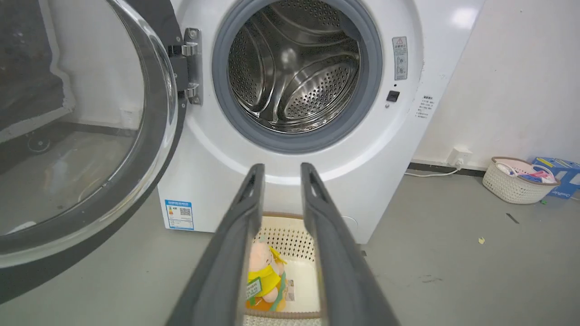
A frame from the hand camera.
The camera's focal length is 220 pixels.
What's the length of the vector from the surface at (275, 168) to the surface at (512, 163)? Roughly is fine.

Somewhere around 54 inches.

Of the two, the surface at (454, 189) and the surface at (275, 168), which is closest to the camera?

The surface at (275, 168) sits closer.

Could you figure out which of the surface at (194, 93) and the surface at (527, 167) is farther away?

The more distant is the surface at (527, 167).

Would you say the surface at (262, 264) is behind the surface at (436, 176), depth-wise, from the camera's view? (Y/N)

N

